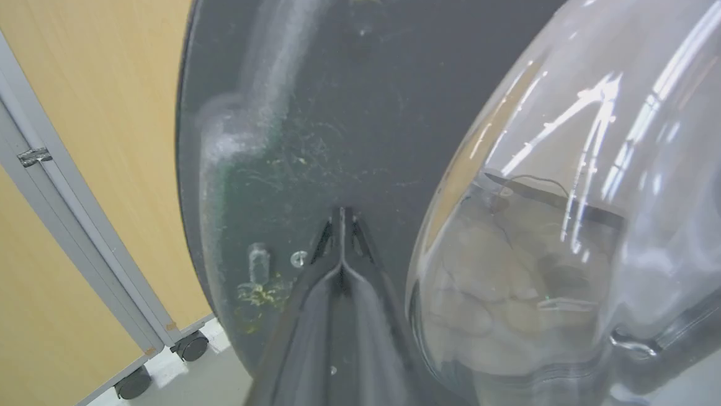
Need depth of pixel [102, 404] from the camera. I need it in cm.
51.7 centimetres or so.

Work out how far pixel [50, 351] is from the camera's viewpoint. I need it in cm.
Around 40.7 centimetres.

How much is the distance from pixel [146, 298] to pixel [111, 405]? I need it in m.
They're about 0.245 metres apart.

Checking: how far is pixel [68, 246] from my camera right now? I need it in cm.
Looks like 37.0 centimetres.

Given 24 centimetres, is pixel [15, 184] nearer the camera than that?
no

